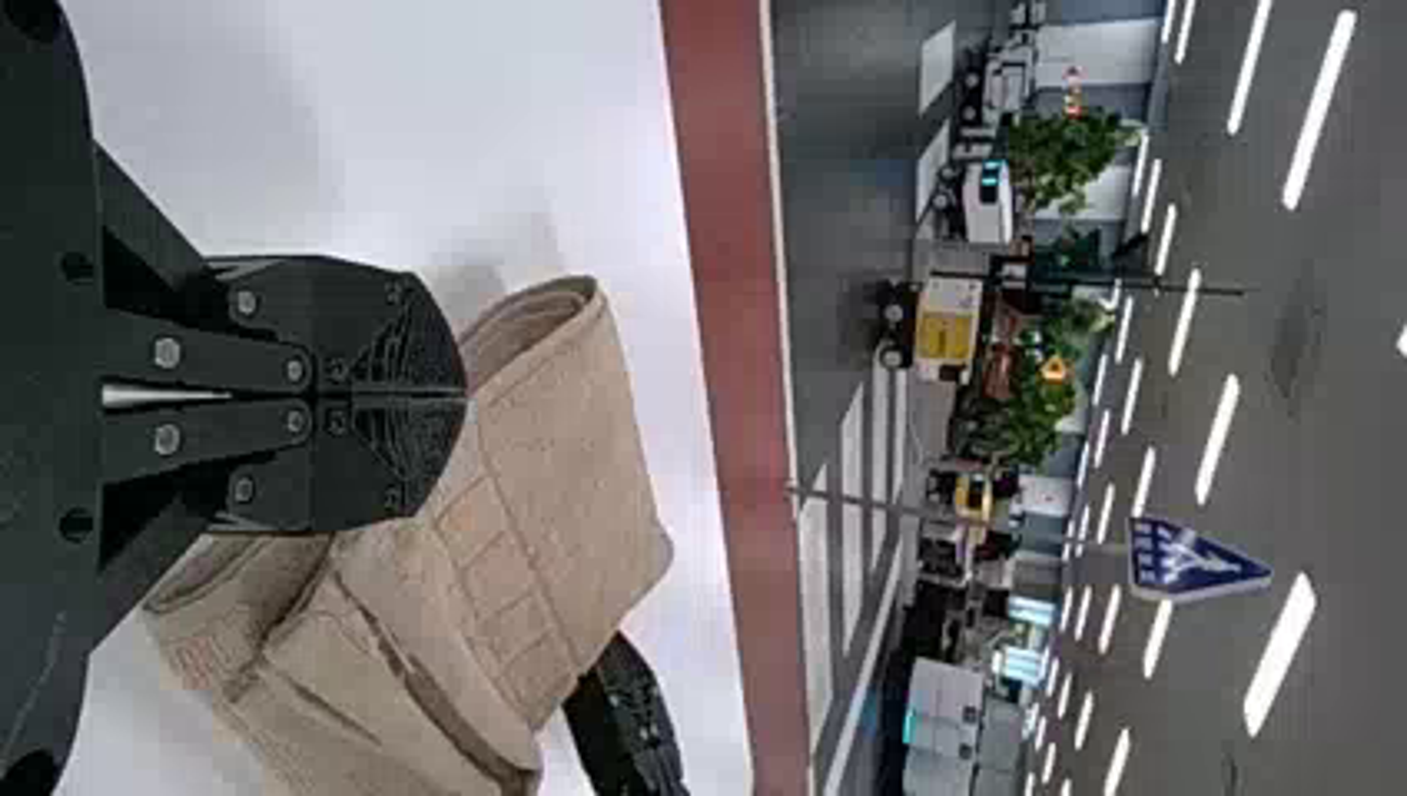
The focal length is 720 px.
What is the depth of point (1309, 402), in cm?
435.8
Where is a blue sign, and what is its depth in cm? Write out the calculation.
Location: (1179, 558)
Opposite edges: (1129, 558), (1252, 558)
Size in pixels = 1252 − 1129 = 123 px
True size ≈ 47.0 cm
Depth = focal length × true size / size in pixels = 720 × 47.0 / 123 = 275.1 cm
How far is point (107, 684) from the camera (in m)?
0.209
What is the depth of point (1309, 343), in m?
4.495
